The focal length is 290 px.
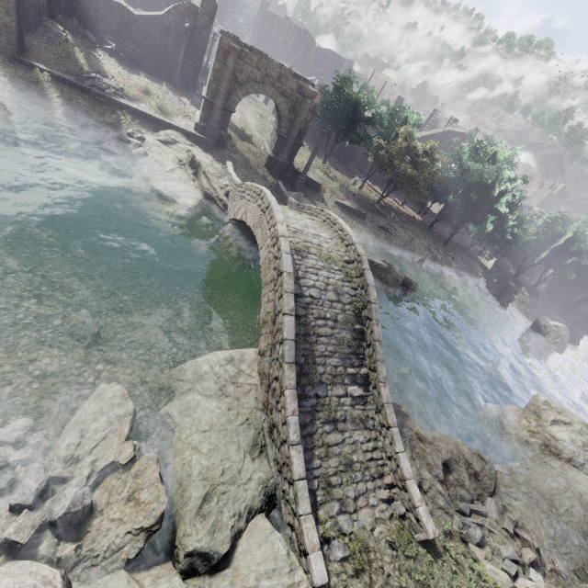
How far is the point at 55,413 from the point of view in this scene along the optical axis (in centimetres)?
731

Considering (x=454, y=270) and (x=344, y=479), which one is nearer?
(x=344, y=479)

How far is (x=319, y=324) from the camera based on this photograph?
33.7ft

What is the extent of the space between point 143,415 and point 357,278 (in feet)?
28.8

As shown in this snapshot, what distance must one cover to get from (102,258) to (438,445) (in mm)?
15050

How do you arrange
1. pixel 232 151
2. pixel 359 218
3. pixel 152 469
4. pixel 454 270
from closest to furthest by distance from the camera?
pixel 152 469
pixel 232 151
pixel 359 218
pixel 454 270

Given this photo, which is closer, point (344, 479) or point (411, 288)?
point (344, 479)

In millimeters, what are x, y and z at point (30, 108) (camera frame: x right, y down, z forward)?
(-13654, -9603, 15250)

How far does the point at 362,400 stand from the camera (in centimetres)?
1020

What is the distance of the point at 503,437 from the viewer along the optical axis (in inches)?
655

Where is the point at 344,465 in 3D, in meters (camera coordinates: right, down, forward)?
(1.51, 5.08, 8.72)

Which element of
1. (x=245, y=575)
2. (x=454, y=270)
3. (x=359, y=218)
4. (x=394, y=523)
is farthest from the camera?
(x=454, y=270)

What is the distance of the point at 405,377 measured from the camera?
1631cm

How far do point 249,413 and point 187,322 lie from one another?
4851mm

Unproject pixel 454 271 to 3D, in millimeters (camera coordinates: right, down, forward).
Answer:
(19768, -2775, 36250)

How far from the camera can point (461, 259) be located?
41219mm

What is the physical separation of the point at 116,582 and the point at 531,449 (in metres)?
19.3

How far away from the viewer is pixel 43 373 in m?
7.93

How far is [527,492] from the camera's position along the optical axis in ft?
36.7

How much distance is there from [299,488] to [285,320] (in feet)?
14.1

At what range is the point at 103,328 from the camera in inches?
387

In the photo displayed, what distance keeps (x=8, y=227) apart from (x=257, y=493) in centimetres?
1301

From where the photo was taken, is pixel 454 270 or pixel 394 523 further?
pixel 454 270
